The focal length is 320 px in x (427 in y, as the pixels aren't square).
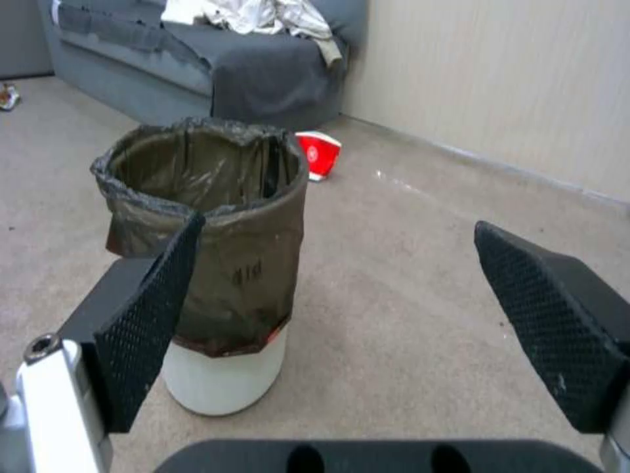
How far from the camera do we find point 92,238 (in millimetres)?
713

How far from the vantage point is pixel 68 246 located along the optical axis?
26.92 inches

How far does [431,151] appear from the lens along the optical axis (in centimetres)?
135.4

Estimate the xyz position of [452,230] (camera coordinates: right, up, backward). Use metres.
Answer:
(0.377, 0.018, -0.889)

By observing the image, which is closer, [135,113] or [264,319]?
[264,319]

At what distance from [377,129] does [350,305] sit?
101.5cm

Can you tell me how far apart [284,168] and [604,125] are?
123.3 centimetres

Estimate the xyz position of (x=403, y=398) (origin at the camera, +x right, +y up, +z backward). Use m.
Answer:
(0.133, -0.184, -0.492)

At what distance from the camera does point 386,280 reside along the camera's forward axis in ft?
2.308

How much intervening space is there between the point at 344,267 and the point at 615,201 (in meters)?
1.112

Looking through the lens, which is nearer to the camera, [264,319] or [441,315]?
[264,319]

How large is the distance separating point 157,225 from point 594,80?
1403 millimetres

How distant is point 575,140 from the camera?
1.155 meters

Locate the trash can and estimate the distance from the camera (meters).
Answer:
[210, 249], 0.322 meters

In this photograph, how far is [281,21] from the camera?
1.247 m

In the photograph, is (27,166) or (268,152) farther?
(27,166)

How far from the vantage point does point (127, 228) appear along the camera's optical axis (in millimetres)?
327

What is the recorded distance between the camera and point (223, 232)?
315mm
